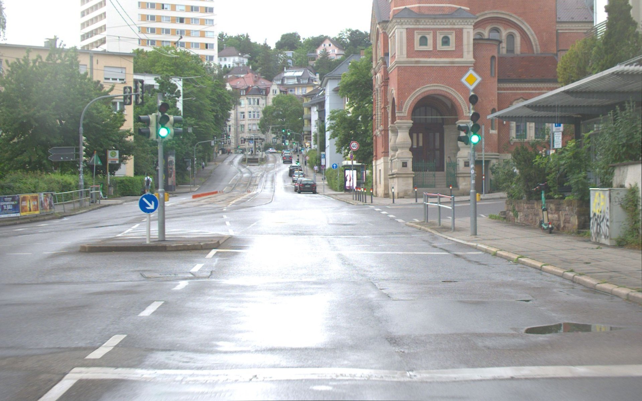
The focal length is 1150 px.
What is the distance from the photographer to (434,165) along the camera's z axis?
71110 mm

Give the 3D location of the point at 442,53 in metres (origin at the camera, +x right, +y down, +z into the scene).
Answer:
(7.24, -8.31, 66.92)

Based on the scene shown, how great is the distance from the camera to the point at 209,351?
32.4 ft

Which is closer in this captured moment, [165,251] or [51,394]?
[51,394]

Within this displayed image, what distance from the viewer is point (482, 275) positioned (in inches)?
695

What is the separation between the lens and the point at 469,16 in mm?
66818

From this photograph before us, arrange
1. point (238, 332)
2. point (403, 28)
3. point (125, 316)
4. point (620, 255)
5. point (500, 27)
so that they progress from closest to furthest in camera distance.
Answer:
point (238, 332) < point (125, 316) < point (620, 255) < point (403, 28) < point (500, 27)

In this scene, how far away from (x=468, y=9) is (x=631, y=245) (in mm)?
46540

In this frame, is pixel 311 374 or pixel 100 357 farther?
pixel 100 357

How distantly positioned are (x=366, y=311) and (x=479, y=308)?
4.48 ft

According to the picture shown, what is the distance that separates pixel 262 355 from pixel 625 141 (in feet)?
54.8

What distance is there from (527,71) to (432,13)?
9.18m

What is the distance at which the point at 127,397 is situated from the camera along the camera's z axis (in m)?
7.69

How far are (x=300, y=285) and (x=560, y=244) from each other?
9516 mm

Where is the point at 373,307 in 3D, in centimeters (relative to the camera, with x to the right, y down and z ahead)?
(63, 128, 1326)

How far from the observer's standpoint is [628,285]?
1505 cm

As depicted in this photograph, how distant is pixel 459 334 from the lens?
10927mm

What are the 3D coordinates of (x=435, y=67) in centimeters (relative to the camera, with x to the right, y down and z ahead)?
(679, -748, 6679)

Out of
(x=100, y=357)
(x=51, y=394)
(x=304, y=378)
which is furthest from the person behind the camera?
(x=100, y=357)

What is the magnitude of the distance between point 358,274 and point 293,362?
834 centimetres

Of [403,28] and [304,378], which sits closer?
[304,378]

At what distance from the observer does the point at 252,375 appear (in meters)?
8.63

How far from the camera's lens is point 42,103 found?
76015 millimetres
